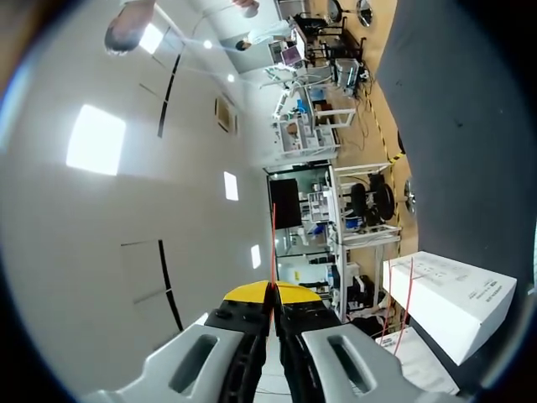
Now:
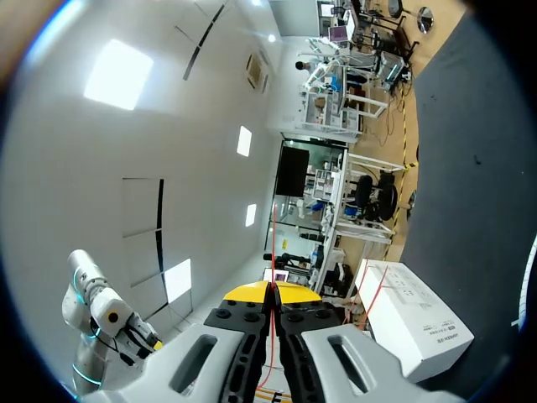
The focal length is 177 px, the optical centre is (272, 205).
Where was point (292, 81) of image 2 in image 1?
[261, 116]
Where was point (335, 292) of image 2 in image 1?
[360, 305]
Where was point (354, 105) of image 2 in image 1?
[324, 121]
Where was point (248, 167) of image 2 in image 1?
[241, 211]
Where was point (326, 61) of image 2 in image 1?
[287, 86]
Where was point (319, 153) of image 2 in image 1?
[305, 177]
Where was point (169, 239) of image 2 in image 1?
[182, 298]
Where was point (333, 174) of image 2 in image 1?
[325, 193]
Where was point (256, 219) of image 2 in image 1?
[262, 259]
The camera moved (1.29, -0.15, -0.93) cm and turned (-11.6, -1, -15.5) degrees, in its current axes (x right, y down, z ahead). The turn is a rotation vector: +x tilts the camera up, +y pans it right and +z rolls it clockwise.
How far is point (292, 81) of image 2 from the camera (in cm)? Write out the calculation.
In image 1: (261, 116)
Lens distortion: too large to triangulate
Depth by eye ≈ 410.6 cm
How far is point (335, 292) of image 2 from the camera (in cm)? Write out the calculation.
In image 1: (360, 305)
Lens distortion: too large to triangulate
Depth by eye ≈ 277.7 cm
